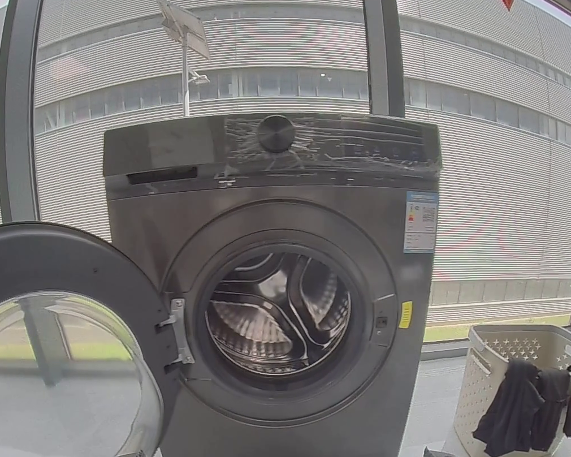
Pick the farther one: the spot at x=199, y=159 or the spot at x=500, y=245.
The spot at x=500, y=245 is more distant.
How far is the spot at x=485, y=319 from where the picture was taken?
Estimated at 50.8 inches.
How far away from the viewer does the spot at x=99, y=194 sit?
The depth is 42.2 inches.
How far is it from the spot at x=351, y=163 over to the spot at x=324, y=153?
1.8 inches
